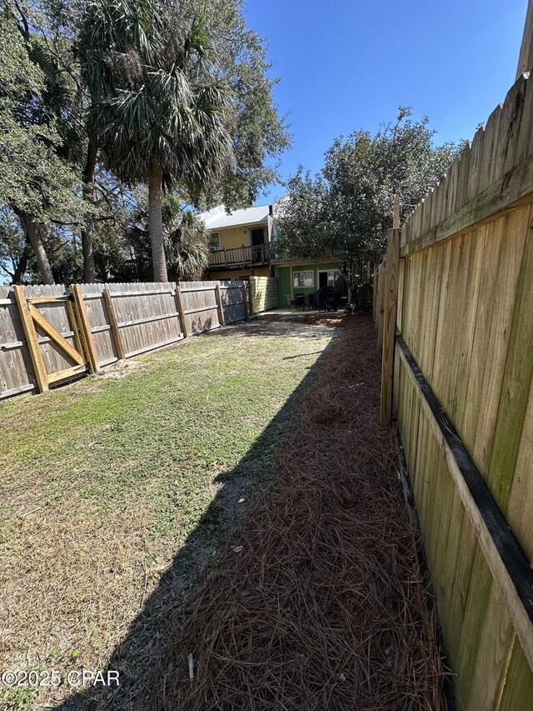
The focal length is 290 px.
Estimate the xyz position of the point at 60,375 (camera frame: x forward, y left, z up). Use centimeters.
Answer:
(529, 372, -36)

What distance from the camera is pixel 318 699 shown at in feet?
3.73

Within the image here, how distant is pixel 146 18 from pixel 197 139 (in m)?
2.92

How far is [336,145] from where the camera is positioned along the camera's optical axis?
1150 cm

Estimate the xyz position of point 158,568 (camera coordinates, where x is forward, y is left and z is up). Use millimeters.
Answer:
(1765, 649, -1283)

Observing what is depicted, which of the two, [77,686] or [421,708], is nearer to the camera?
[421,708]

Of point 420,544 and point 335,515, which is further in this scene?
point 335,515

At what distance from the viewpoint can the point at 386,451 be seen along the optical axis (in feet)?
8.64

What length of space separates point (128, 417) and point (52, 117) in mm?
10987

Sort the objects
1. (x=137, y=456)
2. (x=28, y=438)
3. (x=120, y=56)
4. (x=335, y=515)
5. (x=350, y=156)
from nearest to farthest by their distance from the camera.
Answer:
(x=335, y=515)
(x=137, y=456)
(x=28, y=438)
(x=120, y=56)
(x=350, y=156)

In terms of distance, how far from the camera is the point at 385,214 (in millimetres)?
10422

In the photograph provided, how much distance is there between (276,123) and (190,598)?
50.9 feet

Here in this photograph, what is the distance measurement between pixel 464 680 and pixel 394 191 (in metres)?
12.4

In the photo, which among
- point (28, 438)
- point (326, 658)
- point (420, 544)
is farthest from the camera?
point (28, 438)

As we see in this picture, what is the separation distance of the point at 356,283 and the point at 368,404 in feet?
34.8

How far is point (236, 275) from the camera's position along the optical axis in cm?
1872

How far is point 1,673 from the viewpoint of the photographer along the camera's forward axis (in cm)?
133

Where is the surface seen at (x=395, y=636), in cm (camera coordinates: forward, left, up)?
(130, -57, -124)

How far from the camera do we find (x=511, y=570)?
622 mm

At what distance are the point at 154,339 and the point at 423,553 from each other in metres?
7.55

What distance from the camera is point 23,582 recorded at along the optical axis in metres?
1.74

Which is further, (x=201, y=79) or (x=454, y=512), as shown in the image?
(x=201, y=79)

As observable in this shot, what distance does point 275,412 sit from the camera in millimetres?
3662
